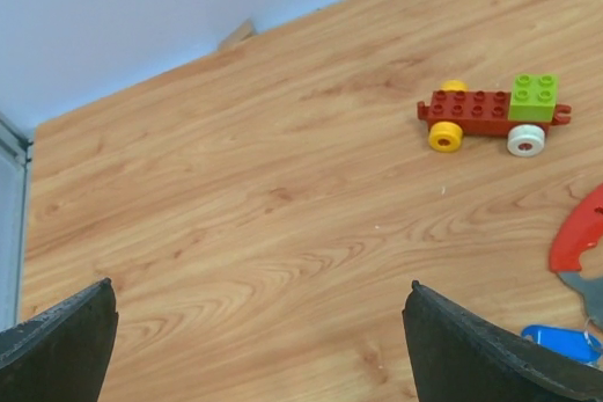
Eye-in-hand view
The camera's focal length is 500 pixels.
[request] how much further forward from fingertips to the toy car seen at 516,115
Reply in plain English.
[reply] Along where the gripper points, the separation between its tips and the toy car seen at 516,115 is 9.7 inches.
[request] How far left/right must the TCP travel to sit in line with the toy car seen at 516,115? Reply in plain English.
[reply] The side-to-side move that centers the gripper on the toy car seen at 516,115 is 8.0 inches to the right.
